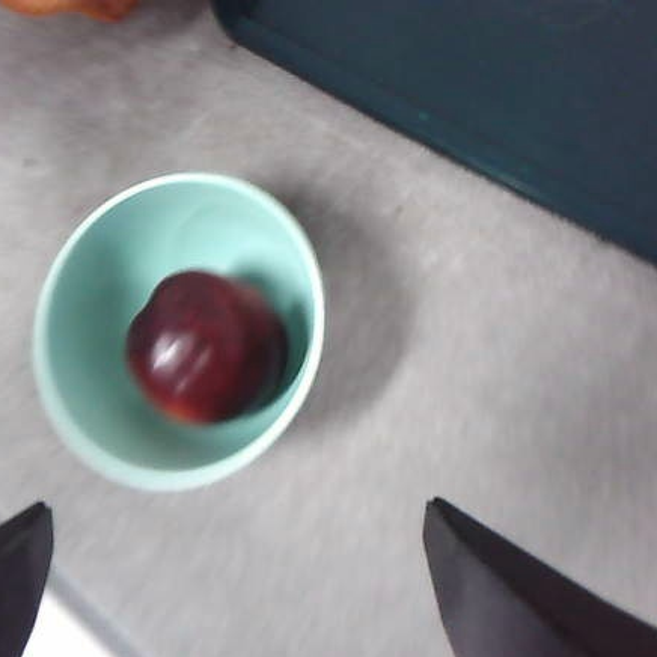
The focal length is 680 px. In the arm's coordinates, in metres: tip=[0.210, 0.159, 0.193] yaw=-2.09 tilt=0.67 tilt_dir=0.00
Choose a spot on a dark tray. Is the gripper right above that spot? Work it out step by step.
Dark tray: pixel (573, 101)
Where the gripper would land: (388, 510)
Gap right in the picture ≈ 0.080 m
Gap up in the picture ≈ 0.163 m
Picture right, in the arm's axes = (cos(yaw), sin(yaw)) = (cos(-2.09), sin(-2.09)) = (-0.496, -0.868)
Picture up, in the arm's axes = (-sin(yaw), cos(yaw)) = (0.868, -0.496)
Move = gap right · picture right + gap up · picture up = 0.080 · (-0.496, -0.868) + 0.163 · (0.868, -0.496) = (0.102, -0.150) m
Goal = tip + move = (0.210, 0.159) + (0.102, -0.150) = (0.312, 0.009) m
Length of the move = √(0.102² + (-0.150)²) = 0.181 m
Lined up (within 0.02 m)? 0.181 ≥ 0.02, so no
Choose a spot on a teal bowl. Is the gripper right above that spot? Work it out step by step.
Teal bowl: pixel (181, 222)
Where the gripper would land: (388, 510)
Gap right in the picture ≈ -0.079 m
Gap up in the picture ≈ 0.122 m
Picture right, in the arm's axes = (cos(yaw), sin(yaw)) = (cos(-2.09), sin(-2.09)) = (-0.496, -0.868)
Picture up, in the arm's axes = (-sin(yaw), cos(yaw)) = (0.868, -0.496)
Move = gap right · picture right + gap up · picture up = -0.079 · (-0.496, -0.868) + 0.122 · (0.868, -0.496) = (0.145, 0.008) m
Goal = tip + move = (0.210, 0.159) + (0.145, 0.008) = (0.355, 0.167) m
Length of the move = √(0.145² + 0.008²) = 0.145 m
Lined up (within 0.02 m)? 0.145 ≥ 0.02, so no
